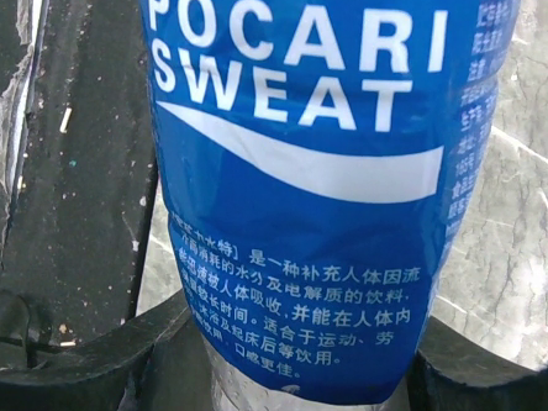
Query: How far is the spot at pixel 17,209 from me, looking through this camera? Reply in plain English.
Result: Close to 23.3 cm.
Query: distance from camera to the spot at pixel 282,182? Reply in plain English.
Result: Around 5.7 cm.
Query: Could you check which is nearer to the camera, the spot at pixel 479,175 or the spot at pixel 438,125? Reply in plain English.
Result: Should be the spot at pixel 438,125.
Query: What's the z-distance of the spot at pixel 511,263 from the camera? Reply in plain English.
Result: The depth is 20.7 cm.
